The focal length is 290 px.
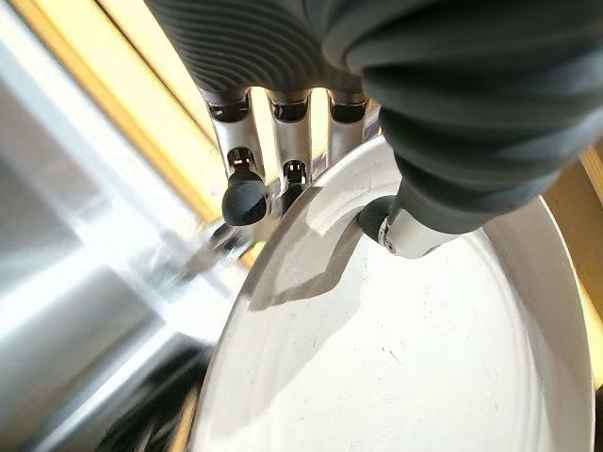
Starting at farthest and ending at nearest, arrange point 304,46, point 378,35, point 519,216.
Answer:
point 519,216, point 304,46, point 378,35

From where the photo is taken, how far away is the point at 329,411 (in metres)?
0.118

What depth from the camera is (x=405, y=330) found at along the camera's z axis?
5.60 inches

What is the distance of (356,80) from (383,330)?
10.3 cm

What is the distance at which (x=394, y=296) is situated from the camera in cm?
14.0

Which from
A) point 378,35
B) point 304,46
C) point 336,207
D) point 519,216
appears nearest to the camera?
point 378,35

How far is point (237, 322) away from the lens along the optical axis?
0.087m

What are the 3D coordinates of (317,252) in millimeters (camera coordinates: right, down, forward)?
(3, 4, 114)

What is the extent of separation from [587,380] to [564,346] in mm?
25

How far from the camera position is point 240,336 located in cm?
9.0

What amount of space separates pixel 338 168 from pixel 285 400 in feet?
0.287

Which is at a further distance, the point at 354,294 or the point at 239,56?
the point at 354,294

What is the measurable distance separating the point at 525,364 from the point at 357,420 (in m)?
0.133

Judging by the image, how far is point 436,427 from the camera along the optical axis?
0.142 meters

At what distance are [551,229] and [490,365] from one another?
0.089m

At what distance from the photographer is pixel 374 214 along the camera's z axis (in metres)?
0.117

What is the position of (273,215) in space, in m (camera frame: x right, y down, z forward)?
(-0.015, -0.012, 0.127)

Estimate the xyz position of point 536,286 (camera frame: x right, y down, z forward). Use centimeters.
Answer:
(14.8, 2.8, 19.2)

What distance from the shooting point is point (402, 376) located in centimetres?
13.8

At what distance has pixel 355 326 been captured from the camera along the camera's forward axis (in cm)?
12.8

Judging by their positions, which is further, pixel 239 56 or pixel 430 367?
pixel 430 367

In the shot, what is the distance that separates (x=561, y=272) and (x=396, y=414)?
144 mm
